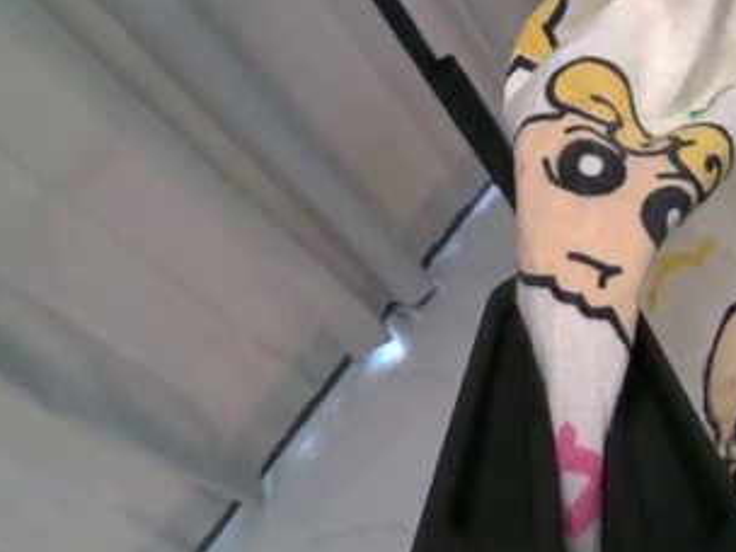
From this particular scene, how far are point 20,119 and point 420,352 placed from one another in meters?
0.819

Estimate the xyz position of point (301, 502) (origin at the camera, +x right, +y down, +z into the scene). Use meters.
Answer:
(-0.126, 0.449, 1.568)

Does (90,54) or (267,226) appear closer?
(90,54)

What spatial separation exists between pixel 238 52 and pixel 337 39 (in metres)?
0.213

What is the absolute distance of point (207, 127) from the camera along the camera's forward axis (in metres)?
1.432

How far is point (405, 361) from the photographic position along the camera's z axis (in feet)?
5.384

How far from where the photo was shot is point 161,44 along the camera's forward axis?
4.471 feet

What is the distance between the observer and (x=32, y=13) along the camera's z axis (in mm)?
1267

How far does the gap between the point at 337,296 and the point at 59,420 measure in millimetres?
546

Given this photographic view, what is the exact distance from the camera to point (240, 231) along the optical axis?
154.3 centimetres

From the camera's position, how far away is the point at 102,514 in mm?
1526

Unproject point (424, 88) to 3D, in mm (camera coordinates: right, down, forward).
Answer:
(128, -400, 1702)

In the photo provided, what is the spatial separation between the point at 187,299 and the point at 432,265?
54.0 centimetres

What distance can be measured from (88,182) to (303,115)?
1.317ft

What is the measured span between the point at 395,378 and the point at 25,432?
671 millimetres

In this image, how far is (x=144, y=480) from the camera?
1552mm

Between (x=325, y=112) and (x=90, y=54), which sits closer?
(x=90, y=54)

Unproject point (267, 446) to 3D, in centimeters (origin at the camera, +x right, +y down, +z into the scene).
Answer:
(-20.2, 35.6, 166.3)

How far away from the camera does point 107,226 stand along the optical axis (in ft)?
4.667

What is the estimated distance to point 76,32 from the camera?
50.94 inches
